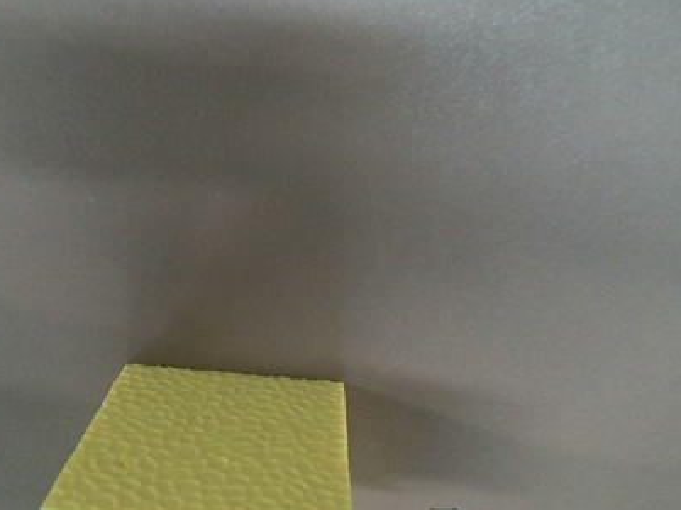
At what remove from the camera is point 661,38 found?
0.151 m

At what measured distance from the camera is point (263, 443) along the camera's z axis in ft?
0.471

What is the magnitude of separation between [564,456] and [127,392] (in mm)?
119

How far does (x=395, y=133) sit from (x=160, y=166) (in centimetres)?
5.6

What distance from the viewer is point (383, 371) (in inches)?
6.85

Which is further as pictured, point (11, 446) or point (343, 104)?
point (11, 446)

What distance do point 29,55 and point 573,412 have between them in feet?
0.536

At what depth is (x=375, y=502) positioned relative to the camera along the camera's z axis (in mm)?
187

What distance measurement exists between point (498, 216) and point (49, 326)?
119 mm

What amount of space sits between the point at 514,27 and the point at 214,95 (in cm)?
6.8

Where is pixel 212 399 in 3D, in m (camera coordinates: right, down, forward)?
(-0.031, 0.035, 0.158)

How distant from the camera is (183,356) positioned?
172 millimetres

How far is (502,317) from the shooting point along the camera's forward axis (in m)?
0.170

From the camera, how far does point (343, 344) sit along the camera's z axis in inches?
6.75

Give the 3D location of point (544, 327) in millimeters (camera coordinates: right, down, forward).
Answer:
(52, 19, 171)

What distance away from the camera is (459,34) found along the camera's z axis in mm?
149

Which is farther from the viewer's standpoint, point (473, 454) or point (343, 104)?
point (473, 454)

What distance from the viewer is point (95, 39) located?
0.147m

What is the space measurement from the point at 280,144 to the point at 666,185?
3.58 inches

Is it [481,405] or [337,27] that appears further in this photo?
[481,405]

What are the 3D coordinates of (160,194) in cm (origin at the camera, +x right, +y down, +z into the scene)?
(-4.4, -1.5, 15.8)
